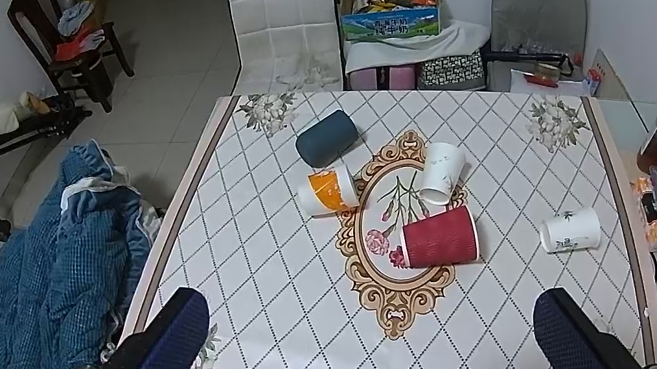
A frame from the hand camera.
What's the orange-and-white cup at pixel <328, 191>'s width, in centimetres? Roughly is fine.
The physical width of the orange-and-white cup at pixel <328, 191> comes out to 9cm.
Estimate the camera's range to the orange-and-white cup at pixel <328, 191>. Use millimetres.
Measured from the camera, the orange-and-white cup at pixel <328, 191> is 626mm away.
